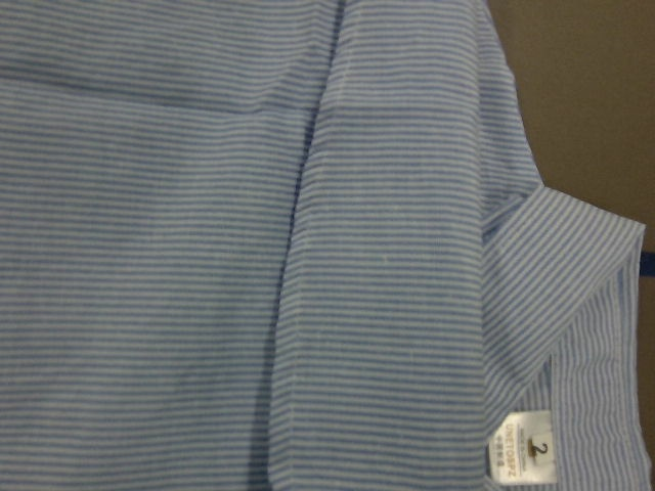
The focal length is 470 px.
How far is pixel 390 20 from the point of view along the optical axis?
0.555ft

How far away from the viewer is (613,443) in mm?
167

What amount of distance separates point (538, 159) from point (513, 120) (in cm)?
1.8

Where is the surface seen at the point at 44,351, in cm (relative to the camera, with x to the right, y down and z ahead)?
(-8.7, 3.3, 14.4)

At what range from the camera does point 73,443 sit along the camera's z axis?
142 mm

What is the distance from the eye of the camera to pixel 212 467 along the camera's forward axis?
0.148m

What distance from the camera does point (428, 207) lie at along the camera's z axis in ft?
0.521

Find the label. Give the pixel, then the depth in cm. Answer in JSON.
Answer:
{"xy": [531, 452], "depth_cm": 16.6}

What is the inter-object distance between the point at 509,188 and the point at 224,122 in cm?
10.5

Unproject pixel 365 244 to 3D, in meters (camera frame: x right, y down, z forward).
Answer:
(0.012, 0.000, 0.156)

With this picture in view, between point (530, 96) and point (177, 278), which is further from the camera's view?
point (530, 96)

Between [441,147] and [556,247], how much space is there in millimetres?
57

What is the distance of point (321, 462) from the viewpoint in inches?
5.68

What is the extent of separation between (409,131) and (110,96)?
0.101 meters

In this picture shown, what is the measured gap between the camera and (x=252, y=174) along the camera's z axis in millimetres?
162

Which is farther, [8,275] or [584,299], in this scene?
[584,299]

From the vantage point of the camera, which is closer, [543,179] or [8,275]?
[8,275]

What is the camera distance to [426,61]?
16.6 centimetres
